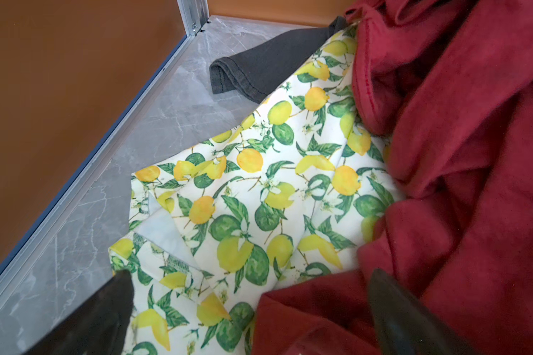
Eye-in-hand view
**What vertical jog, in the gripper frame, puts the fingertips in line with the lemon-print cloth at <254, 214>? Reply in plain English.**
Shift 3.8 cm down.

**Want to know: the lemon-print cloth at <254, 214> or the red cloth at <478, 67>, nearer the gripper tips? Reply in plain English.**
It's the lemon-print cloth.

